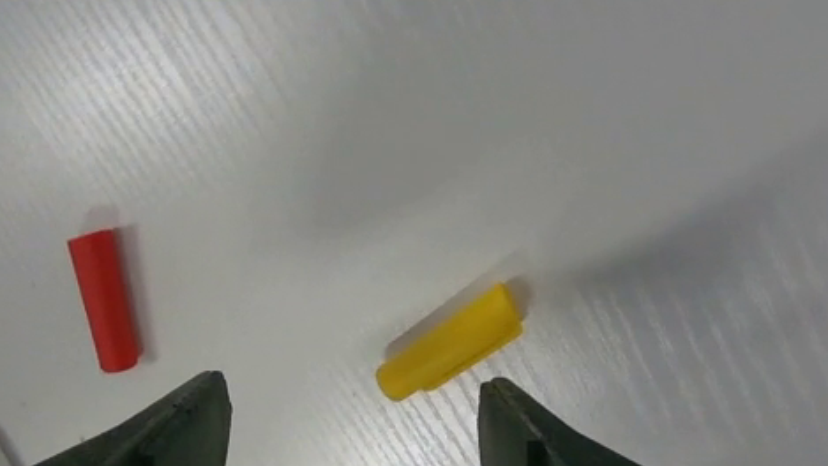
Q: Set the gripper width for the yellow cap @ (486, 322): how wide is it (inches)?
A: 0.5in
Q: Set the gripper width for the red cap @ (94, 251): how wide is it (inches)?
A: 0.5in
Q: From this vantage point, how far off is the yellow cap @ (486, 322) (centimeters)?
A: 16.8cm
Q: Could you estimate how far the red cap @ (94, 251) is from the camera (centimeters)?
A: 18.9cm
